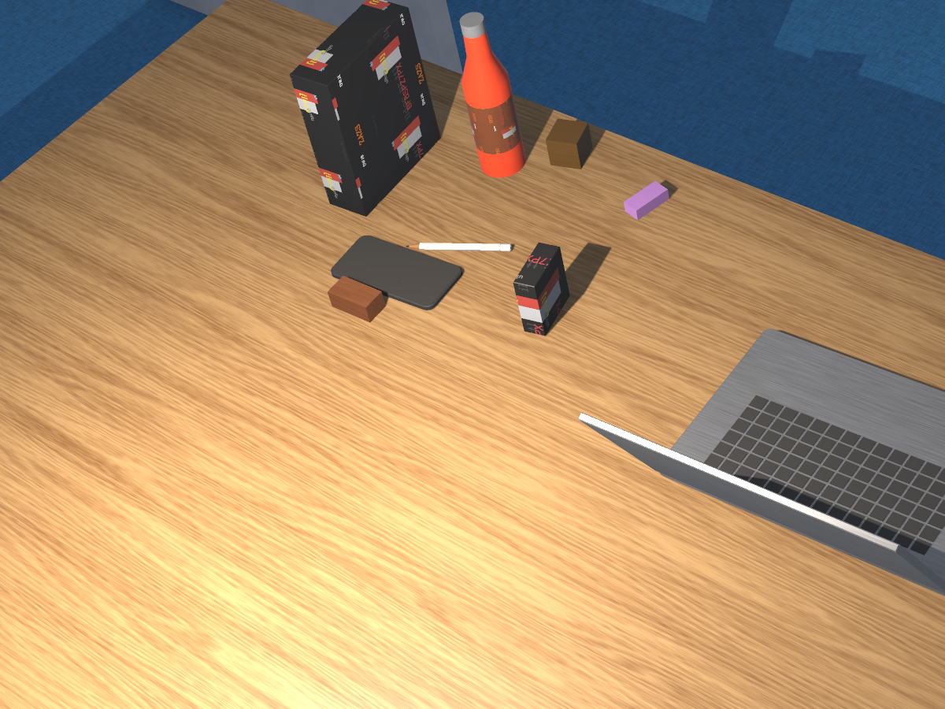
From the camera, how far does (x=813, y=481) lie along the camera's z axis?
2087 millimetres

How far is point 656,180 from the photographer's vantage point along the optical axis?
2481mm

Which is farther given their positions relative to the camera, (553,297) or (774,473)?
(553,297)

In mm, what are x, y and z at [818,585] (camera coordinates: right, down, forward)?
(354, 236, 2010)

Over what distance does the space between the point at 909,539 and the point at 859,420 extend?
172 mm

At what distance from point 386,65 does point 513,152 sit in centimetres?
19.9

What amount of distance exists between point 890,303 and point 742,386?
21.2 cm

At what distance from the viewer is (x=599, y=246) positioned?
2.416 m

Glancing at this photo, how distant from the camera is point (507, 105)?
97.14 inches

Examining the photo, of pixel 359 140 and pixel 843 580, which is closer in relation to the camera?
pixel 843 580

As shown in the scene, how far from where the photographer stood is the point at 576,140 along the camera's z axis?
249.6 cm

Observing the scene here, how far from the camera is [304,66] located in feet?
7.924

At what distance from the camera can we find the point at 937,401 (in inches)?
84.01

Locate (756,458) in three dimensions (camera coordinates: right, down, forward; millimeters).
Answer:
(307, 113, 2123)

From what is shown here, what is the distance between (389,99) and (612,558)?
0.723 metres

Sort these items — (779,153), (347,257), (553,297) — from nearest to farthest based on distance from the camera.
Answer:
1. (553,297)
2. (347,257)
3. (779,153)

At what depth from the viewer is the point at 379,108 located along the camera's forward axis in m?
2.480
